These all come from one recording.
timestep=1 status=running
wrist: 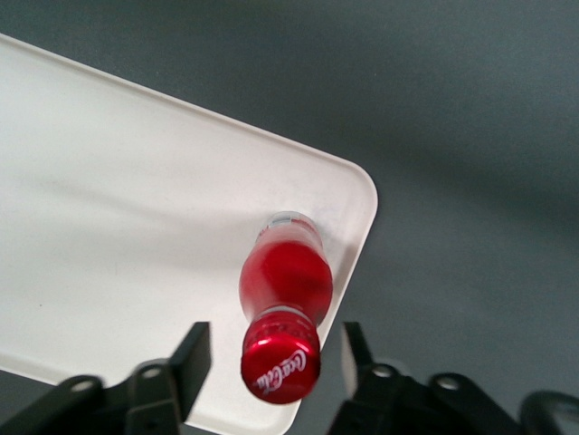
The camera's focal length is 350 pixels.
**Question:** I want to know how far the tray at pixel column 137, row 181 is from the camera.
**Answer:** roughly 11.3 inches

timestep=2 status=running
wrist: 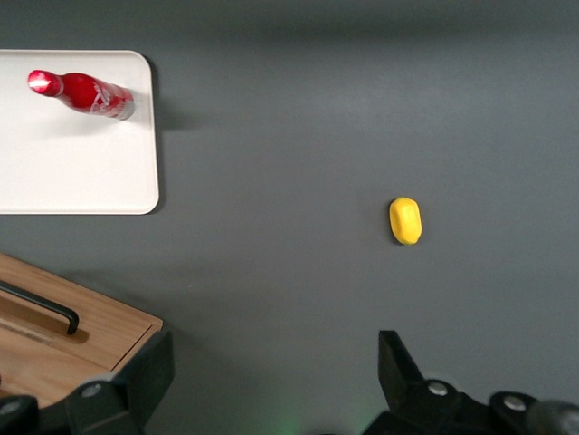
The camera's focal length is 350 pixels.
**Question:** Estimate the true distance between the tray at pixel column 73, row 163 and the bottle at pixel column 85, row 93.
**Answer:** roughly 7.3 inches

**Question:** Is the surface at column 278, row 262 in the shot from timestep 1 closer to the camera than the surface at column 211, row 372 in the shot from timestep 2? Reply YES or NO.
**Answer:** YES

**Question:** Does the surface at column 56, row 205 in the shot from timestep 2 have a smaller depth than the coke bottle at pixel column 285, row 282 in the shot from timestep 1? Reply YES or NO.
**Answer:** NO

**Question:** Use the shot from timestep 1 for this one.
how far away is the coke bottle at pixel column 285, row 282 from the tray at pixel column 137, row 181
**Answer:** roughly 7.3 inches

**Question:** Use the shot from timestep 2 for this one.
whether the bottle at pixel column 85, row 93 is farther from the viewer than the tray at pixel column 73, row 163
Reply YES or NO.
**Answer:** NO

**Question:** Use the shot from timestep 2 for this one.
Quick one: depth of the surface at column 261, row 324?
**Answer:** roughly 25.4 inches

